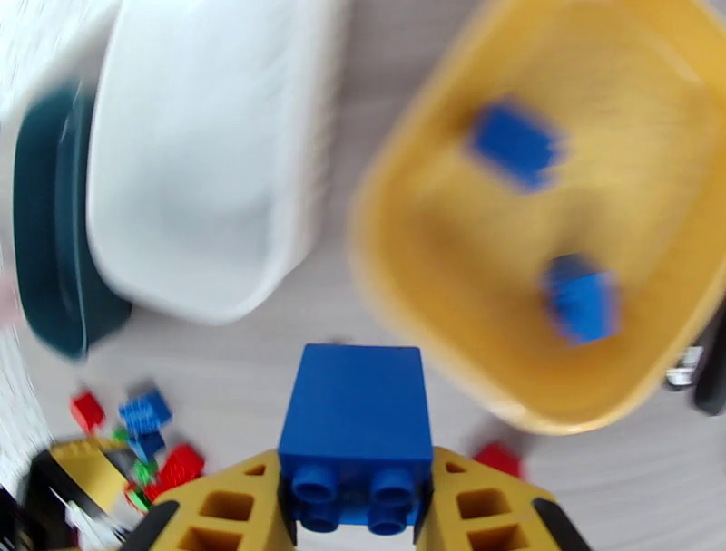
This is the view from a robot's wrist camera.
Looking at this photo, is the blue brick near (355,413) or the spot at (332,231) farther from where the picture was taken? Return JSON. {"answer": "spot at (332,231)"}
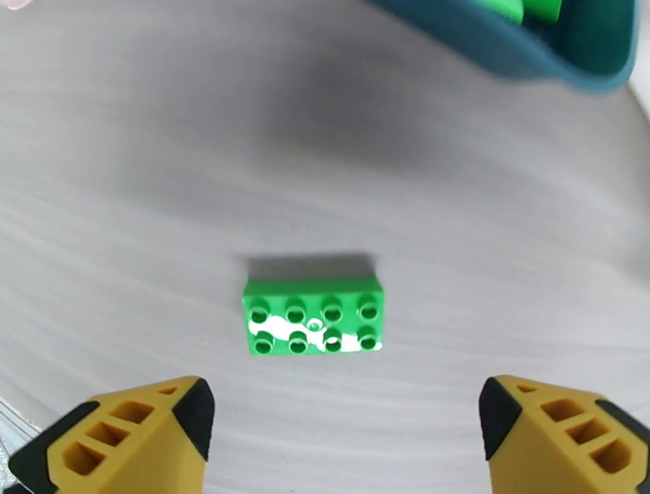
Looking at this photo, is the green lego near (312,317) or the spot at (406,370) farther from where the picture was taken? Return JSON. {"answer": "spot at (406,370)"}
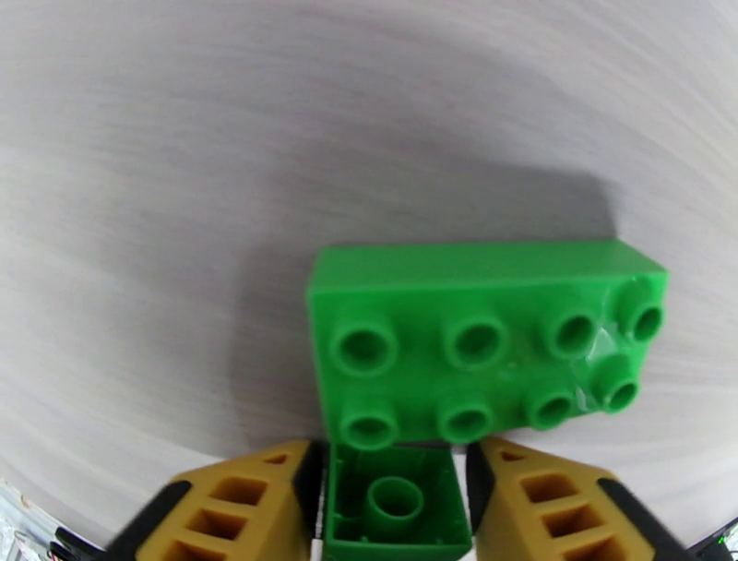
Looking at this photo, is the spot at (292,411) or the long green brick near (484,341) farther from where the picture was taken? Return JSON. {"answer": "spot at (292,411)"}
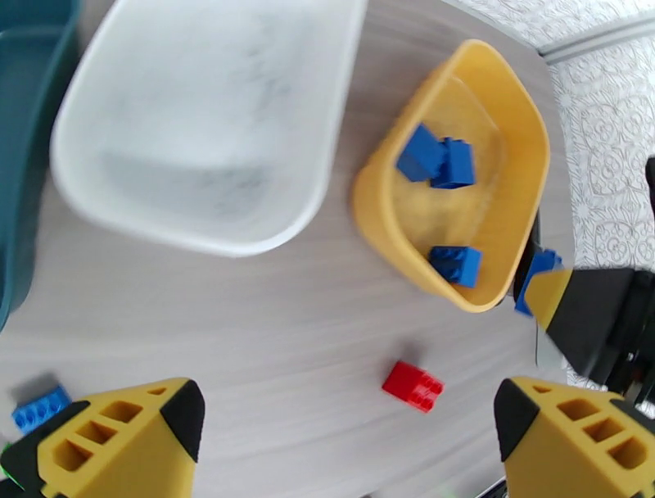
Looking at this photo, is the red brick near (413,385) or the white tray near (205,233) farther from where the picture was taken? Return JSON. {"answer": "red brick"}
